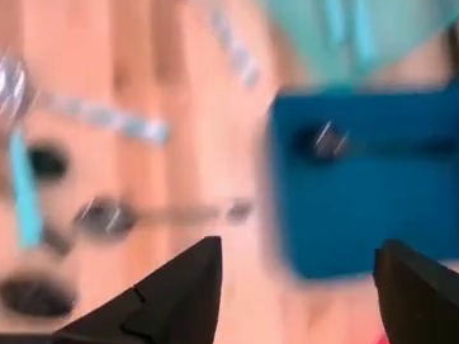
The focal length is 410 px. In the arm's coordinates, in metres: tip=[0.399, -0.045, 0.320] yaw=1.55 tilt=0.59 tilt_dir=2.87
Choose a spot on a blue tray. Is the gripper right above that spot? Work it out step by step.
Blue tray: at (394, 189)
Where the gripper would land: (219, 267)
Offset right in the image ≈ 0.197 m
Offset up in the image ≈ 0.088 m
Image right, in the arm's axes = (cos(yaw), sin(yaw)) = (cos(1.55), sin(1.55)) = (0.021, 1.000)
Image up, in the arm's axes = (-sin(yaw), cos(yaw)) = (-1.000, 0.021)
Move = offset right × image right + offset up × image up = 0.197 × (0.021, 1.000) + 0.088 × (-1.000, 0.021) = (-0.084, 0.199) m
Target = tip + move = (0.399, -0.045) + (-0.084, 0.199) = (0.315, 0.154) m
Length of the move = √((-0.084)² + 0.199²) = 0.216 m
Lined up (within 0.02 m)? 0.216 ≥ 0.02, so no
